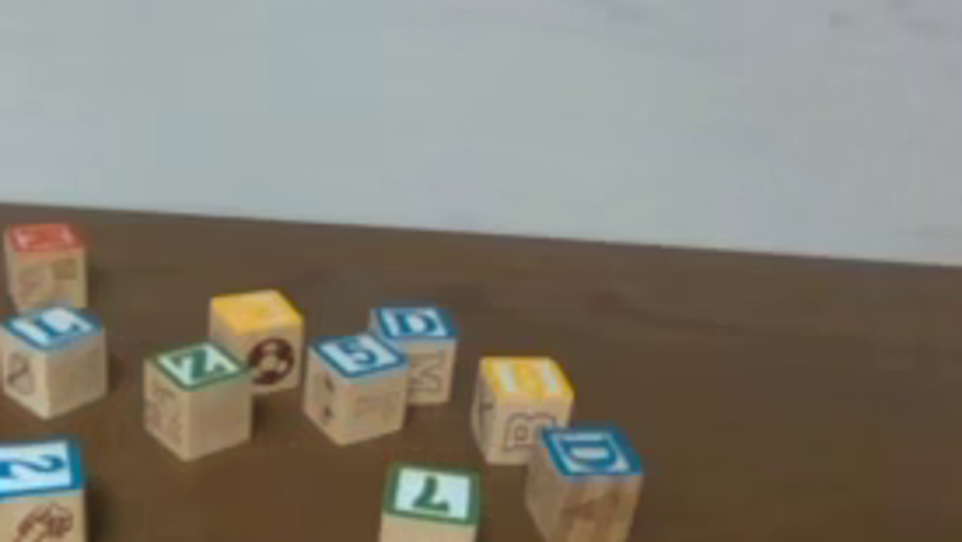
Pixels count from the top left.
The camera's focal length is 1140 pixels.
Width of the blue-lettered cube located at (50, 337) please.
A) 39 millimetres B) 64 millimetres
A
